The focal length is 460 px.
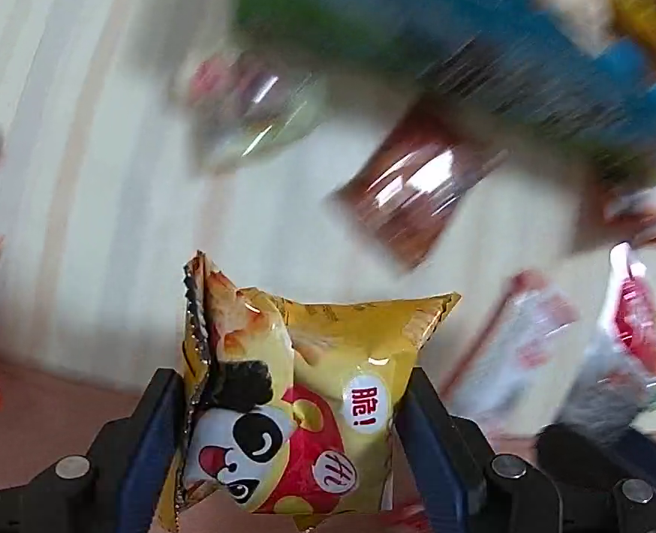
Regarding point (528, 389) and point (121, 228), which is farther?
point (528, 389)

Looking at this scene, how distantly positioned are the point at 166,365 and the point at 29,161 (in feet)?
0.46

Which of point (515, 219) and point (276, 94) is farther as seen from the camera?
point (515, 219)

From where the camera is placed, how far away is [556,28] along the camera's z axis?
156 mm

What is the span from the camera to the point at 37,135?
0.21 m

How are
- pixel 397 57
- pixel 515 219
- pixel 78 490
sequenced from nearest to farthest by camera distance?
pixel 78 490
pixel 397 57
pixel 515 219

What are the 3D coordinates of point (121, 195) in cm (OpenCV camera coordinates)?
(-11.0, -3.8, 22.6)

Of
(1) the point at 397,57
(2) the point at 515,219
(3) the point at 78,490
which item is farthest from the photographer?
(2) the point at 515,219

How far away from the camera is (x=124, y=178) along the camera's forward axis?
8.89 inches

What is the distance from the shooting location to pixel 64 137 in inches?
8.52

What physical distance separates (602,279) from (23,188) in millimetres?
403

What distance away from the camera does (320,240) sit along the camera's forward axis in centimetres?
25.5

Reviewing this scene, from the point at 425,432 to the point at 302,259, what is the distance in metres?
0.17

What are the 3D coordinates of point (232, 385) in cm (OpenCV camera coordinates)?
(-1.9, 2.5, 9.1)

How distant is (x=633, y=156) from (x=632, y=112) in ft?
0.27

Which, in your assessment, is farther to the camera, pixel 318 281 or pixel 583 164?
pixel 583 164

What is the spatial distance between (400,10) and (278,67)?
3.43 inches

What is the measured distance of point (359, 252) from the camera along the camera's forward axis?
262 mm

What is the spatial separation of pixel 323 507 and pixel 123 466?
5.2cm

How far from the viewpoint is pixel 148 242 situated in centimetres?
23.1

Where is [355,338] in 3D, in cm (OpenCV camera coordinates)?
(0.6, 1.6, 10.2)

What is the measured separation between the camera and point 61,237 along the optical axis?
21.8 cm

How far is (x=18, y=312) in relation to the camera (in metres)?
0.21
